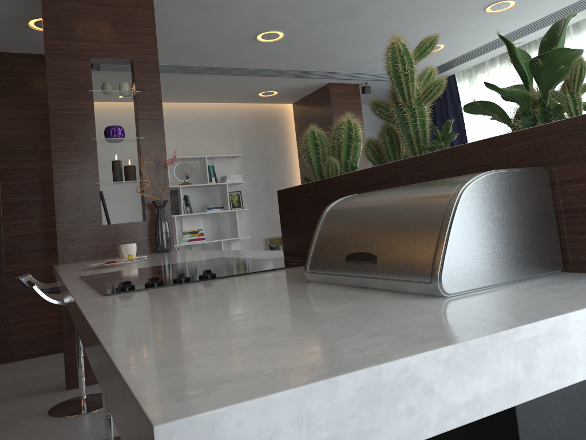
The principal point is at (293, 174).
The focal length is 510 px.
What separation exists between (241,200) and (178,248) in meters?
1.12

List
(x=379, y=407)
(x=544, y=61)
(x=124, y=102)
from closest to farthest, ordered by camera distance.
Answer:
(x=379, y=407), (x=544, y=61), (x=124, y=102)

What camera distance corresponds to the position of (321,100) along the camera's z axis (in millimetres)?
6549

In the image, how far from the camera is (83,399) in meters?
2.75

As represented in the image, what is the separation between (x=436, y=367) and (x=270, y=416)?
0.14 m

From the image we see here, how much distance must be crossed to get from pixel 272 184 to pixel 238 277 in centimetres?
601

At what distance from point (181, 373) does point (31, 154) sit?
4.44 m

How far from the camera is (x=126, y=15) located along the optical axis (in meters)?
3.53

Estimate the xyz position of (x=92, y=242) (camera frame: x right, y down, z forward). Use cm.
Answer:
(-128, 43, 324)

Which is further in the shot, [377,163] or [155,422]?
[377,163]

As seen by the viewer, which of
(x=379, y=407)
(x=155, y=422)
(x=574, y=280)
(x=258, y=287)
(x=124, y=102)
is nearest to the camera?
(x=155, y=422)

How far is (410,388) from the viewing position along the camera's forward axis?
1.20 ft

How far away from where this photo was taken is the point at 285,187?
7196mm

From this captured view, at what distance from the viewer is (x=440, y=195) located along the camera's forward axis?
0.65 metres

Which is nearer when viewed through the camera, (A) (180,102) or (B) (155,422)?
(B) (155,422)

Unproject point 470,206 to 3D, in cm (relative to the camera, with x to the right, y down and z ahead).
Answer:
(22, 4, 62)

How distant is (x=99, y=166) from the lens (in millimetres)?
6130

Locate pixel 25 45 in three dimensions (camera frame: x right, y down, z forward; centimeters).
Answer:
(-222, -107, 420)

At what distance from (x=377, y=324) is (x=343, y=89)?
20.0 feet

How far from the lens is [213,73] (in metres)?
5.49

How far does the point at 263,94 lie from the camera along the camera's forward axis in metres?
6.59

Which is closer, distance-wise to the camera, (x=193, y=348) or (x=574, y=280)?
(x=193, y=348)

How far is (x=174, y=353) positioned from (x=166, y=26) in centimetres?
402
